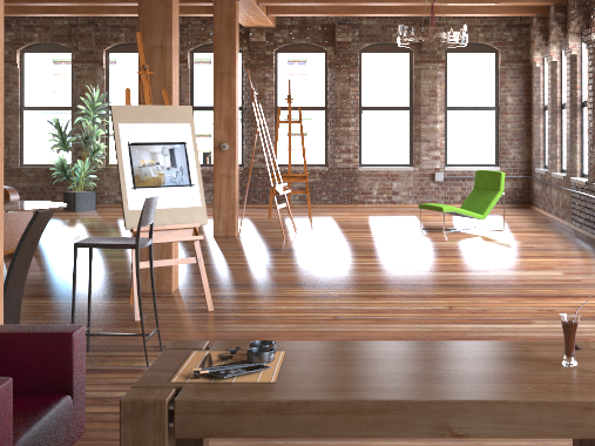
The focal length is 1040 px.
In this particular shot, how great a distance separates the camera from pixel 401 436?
10.9 ft

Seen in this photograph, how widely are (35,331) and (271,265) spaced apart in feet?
20.9

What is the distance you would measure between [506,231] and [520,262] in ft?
10.1

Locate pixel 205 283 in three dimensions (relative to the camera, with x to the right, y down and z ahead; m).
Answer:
(-0.69, 0.45, 8.04)

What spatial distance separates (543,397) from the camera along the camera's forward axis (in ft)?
10.9

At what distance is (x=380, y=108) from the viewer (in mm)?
17927

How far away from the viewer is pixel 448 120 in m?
17.9

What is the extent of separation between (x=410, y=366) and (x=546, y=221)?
11875 mm

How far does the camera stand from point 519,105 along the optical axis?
57.9 feet

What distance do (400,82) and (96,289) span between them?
9894 millimetres

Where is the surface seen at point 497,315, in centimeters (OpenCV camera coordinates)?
(148, 68, 775)

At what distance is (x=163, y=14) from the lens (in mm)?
8669

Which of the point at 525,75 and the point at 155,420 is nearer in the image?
the point at 155,420

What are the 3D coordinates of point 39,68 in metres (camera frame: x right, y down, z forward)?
(-4.51, -2.70, 18.28)

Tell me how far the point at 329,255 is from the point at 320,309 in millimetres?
3310

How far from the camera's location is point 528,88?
57.7 feet

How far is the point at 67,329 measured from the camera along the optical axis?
4.27 m

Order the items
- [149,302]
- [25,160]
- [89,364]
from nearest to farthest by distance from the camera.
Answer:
[89,364] < [149,302] < [25,160]

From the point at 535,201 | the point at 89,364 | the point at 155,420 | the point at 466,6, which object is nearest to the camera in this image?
the point at 155,420

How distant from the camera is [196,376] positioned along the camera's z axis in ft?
11.8

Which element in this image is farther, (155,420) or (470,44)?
(470,44)

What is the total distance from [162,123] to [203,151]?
33.5ft

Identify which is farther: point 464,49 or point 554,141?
point 464,49
